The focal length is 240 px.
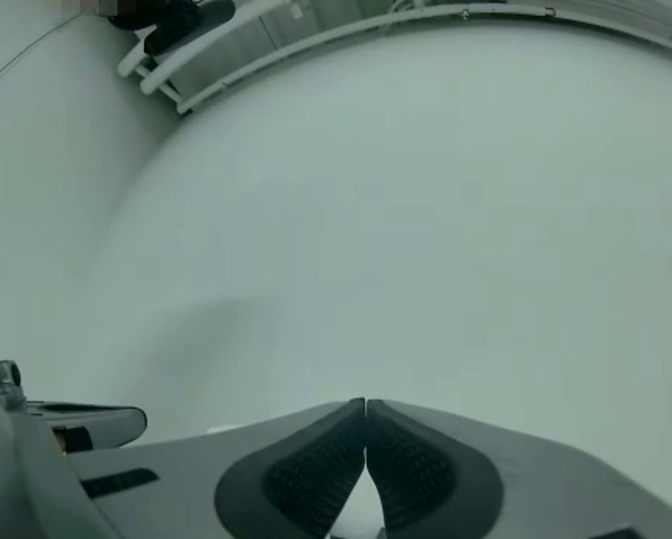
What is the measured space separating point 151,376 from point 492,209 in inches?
20.38

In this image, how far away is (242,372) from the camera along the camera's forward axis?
9.59 inches

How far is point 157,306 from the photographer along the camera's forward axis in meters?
0.367

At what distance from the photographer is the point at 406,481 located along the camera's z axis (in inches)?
2.66

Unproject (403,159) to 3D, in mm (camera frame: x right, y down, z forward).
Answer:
(96, -163, 320)

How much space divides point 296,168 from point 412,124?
0.216 meters

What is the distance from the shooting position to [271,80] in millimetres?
930

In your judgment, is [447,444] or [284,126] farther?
[284,126]

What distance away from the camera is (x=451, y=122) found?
1.082 ft

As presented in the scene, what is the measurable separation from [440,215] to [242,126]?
0.714m

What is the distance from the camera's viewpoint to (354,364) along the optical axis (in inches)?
8.07

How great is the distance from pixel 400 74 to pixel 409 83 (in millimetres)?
88

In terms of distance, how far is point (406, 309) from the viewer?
212mm

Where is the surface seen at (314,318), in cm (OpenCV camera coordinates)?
(-2.3, 5.1, 24.4)

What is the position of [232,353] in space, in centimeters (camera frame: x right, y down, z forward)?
(-12.3, 9.7, 26.0)

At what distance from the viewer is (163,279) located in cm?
39.6

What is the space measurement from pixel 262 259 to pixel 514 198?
327mm

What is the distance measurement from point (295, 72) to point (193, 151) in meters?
0.548

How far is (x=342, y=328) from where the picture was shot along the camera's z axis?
227mm

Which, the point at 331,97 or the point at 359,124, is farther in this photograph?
the point at 331,97

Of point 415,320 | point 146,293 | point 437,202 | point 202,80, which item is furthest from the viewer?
point 202,80

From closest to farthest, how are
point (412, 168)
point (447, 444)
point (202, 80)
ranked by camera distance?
point (447, 444) < point (412, 168) < point (202, 80)

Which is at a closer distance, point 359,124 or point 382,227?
point 382,227
